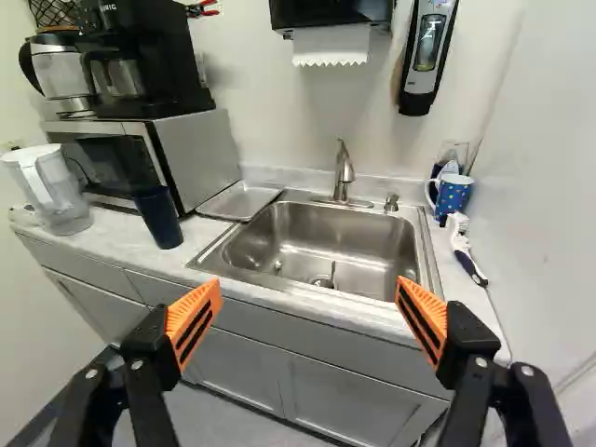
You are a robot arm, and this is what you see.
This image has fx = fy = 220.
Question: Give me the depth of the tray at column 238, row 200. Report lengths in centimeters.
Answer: About 90.8 centimeters from the camera.

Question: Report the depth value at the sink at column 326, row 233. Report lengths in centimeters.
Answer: The sink at column 326, row 233 sits about 90.1 centimeters away.

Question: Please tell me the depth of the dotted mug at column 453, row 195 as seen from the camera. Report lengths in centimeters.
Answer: About 67.2 centimeters from the camera.

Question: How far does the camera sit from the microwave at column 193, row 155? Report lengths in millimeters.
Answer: 745 millimeters or so.

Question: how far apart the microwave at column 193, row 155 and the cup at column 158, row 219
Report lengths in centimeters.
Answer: 28.2 centimeters or so.

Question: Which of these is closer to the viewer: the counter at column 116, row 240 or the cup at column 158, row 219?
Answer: Going with the cup.

